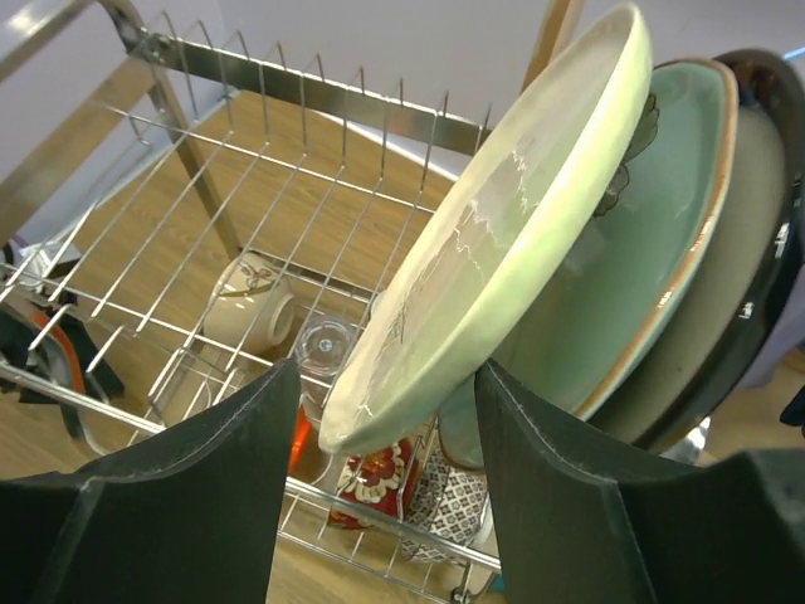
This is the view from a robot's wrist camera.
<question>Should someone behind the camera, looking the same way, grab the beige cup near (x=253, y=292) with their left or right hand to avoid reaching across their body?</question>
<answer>left</answer>
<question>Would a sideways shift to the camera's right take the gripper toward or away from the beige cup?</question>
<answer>away from</answer>
